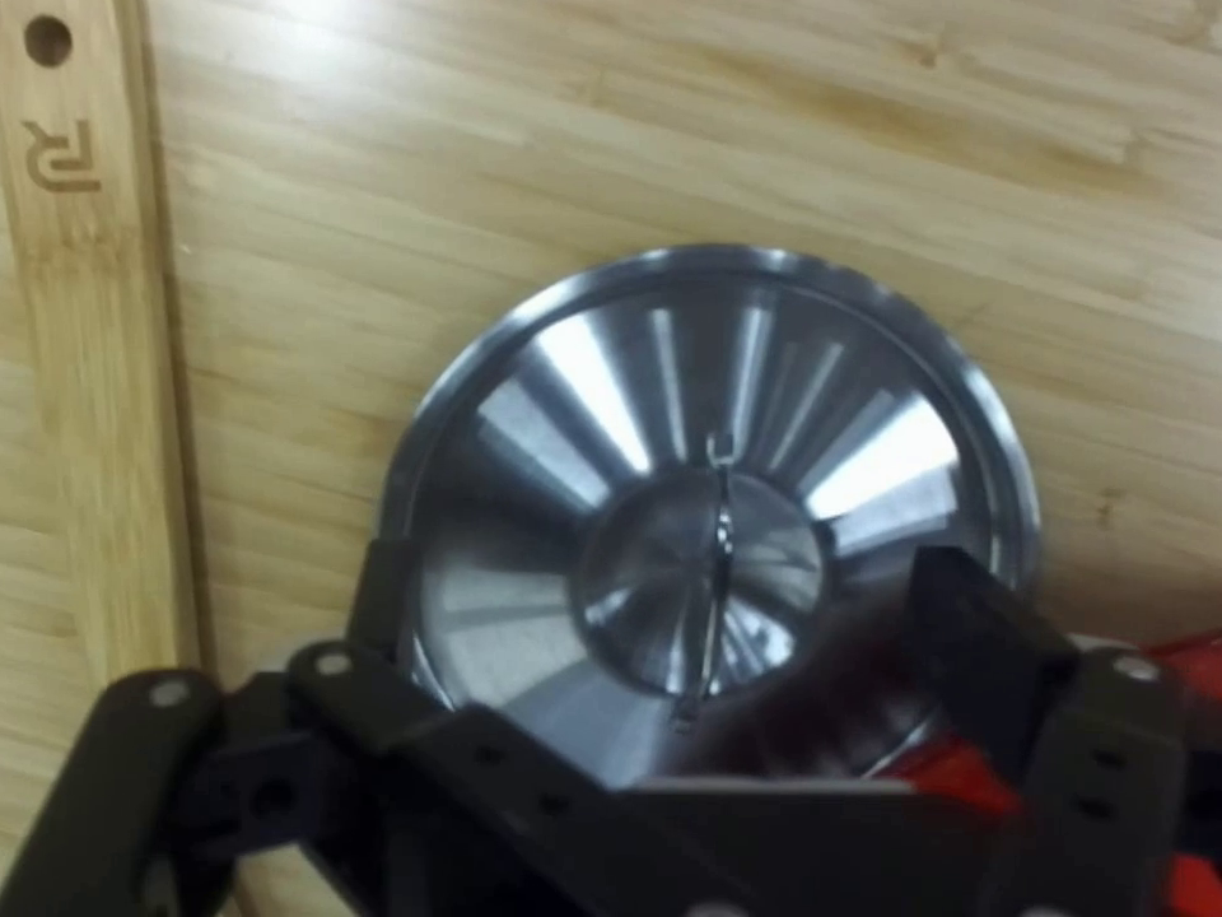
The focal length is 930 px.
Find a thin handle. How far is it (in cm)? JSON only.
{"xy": [723, 544], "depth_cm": 16.4}
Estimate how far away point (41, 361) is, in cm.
16.0
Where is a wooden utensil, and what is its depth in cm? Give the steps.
Pixel: (93, 344)
Edges: (31, 343), (174, 323)
Span in pixels = √((174 − 31)² + (343 − 323)²) = 144 px
Real span ≈ 2.4 cm
Depth = focal length × real span ÷ span in pixels = 930 × 2.4 ÷ 144 = 15.5 cm
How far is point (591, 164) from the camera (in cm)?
15.8
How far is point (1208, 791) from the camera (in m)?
0.113
